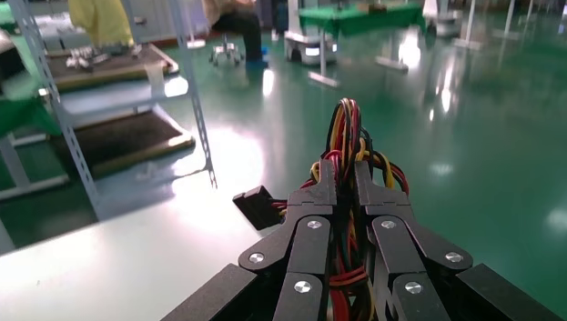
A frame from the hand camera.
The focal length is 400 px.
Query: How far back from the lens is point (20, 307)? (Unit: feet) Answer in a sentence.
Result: The distance between the lens and point (20, 307) is 2.6 ft.
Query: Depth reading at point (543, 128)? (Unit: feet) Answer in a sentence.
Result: Measured from the camera, point (543, 128) is 9.5 ft away.
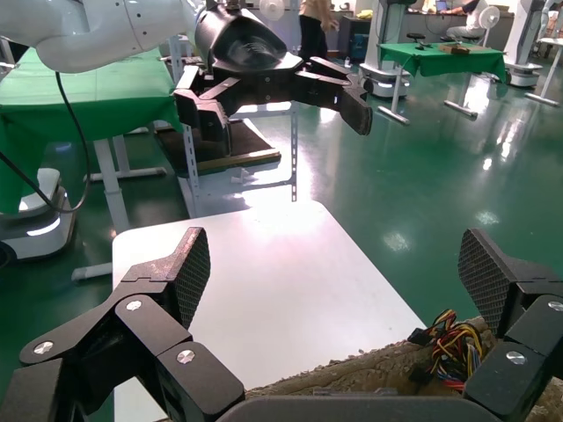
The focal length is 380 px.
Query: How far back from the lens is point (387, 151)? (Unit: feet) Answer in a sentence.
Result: The distance between the lens and point (387, 151) is 10.7 ft.
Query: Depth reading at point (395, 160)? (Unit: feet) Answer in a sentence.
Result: Measured from the camera, point (395, 160) is 10.2 ft away.
